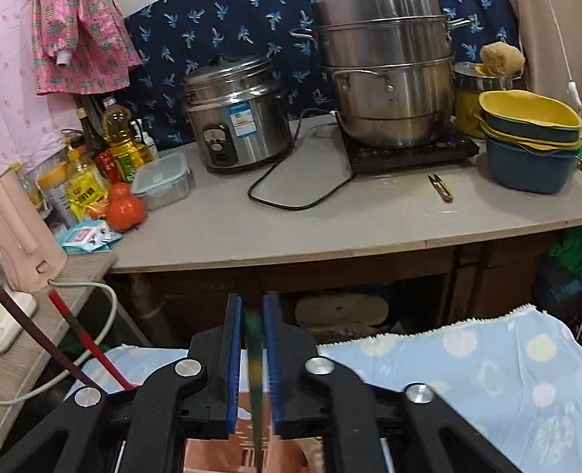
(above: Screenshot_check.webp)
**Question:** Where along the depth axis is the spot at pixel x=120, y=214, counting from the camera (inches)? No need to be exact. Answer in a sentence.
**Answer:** From the viewpoint of this photo, the spot at pixel x=120, y=214 is 26 inches away.

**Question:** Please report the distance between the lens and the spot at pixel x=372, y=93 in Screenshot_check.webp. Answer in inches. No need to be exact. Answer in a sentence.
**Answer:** The camera is separated from the spot at pixel x=372, y=93 in Screenshot_check.webp by 22 inches.

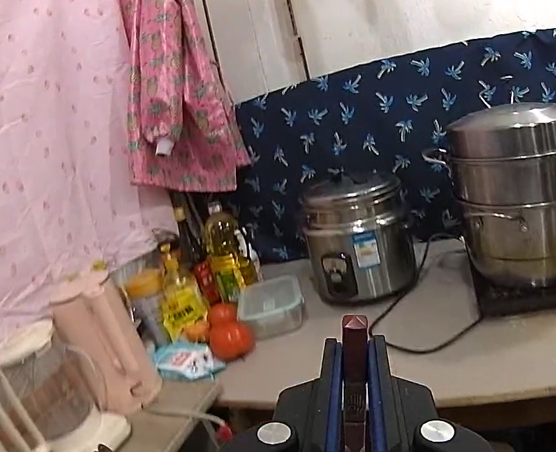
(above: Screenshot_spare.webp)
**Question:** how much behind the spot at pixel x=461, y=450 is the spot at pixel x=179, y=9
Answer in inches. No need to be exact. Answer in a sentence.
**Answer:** From the viewpoint, the spot at pixel x=179, y=9 is farther than the spot at pixel x=461, y=450 by approximately 39 inches.

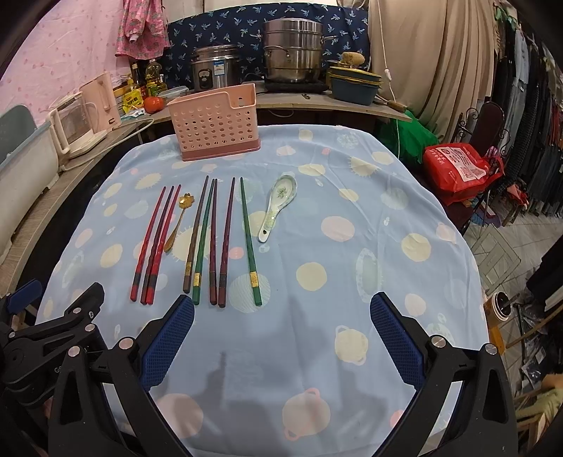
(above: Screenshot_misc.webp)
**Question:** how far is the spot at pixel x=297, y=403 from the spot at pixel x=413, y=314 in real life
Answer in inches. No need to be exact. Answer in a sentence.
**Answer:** distance from the spot at pixel x=413, y=314 to the spot at pixel x=297, y=403 is roughly 6 inches

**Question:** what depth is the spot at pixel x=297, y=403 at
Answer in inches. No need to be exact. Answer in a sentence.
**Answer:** The estimated depth of the spot at pixel x=297, y=403 from the camera is 6 inches.

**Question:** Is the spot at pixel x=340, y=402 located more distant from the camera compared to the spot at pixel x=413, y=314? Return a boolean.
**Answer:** False

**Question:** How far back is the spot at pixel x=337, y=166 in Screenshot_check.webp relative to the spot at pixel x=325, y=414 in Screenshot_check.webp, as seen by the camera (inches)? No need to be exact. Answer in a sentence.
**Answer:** The additional distance from the camera to the spot at pixel x=337, y=166 in Screenshot_check.webp, beyond the spot at pixel x=325, y=414 in Screenshot_check.webp, is 25 inches.

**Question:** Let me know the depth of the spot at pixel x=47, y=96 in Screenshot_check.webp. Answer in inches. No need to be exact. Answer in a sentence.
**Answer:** The estimated depth of the spot at pixel x=47, y=96 in Screenshot_check.webp from the camera is 29 inches.

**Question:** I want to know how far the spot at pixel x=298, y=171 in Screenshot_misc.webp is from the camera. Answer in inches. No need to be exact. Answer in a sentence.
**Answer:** Looking through the camera, the spot at pixel x=298, y=171 in Screenshot_misc.webp is about 15 inches away.

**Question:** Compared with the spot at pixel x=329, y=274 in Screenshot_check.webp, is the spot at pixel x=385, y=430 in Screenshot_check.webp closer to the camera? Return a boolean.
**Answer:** True

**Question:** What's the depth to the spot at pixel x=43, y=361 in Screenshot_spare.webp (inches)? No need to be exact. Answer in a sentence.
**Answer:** The distance between the lens and the spot at pixel x=43, y=361 in Screenshot_spare.webp is 22 inches.

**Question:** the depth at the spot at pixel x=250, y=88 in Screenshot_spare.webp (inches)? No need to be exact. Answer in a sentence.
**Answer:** From the lens, the spot at pixel x=250, y=88 in Screenshot_spare.webp is about 50 inches away.

